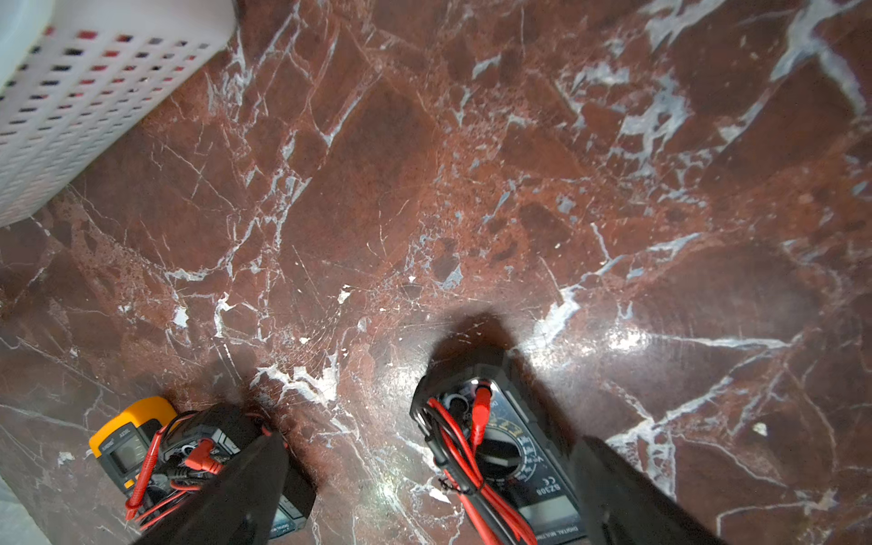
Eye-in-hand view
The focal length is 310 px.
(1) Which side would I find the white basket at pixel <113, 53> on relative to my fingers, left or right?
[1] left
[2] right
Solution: [1]
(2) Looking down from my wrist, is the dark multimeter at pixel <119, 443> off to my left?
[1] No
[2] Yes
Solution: [2]
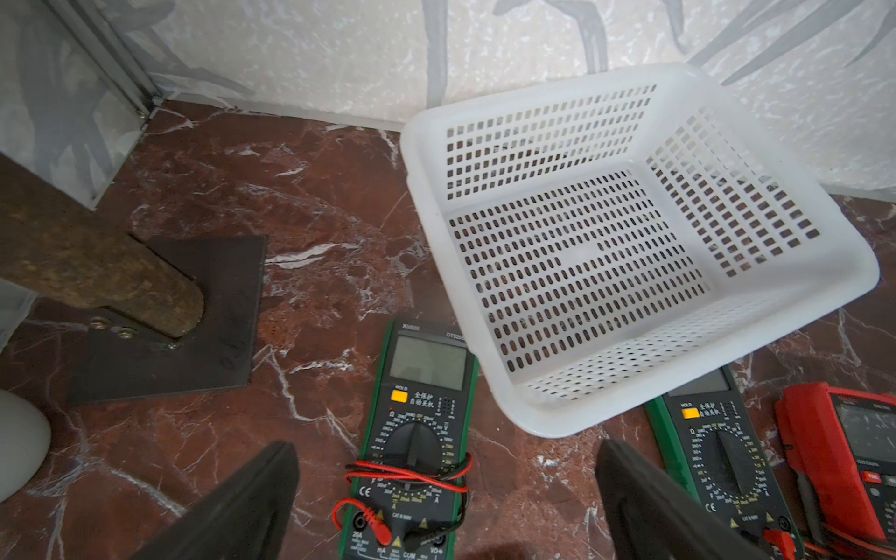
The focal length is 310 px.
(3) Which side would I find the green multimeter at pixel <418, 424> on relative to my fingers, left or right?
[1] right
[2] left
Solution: [2]
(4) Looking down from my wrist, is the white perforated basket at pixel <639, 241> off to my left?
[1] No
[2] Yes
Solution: [1]
